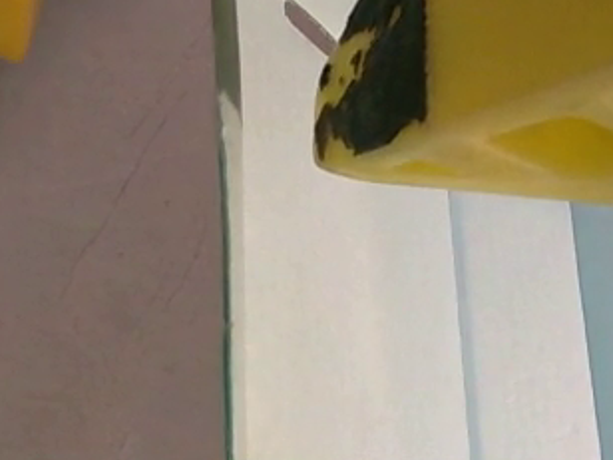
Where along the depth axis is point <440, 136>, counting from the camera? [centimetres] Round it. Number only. 6
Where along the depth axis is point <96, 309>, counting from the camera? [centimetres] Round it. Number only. 23
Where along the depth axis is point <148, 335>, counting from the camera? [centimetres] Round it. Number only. 23
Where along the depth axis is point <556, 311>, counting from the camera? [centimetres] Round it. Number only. 21
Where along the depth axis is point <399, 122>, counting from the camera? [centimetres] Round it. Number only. 7
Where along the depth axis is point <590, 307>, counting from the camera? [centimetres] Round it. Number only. 21
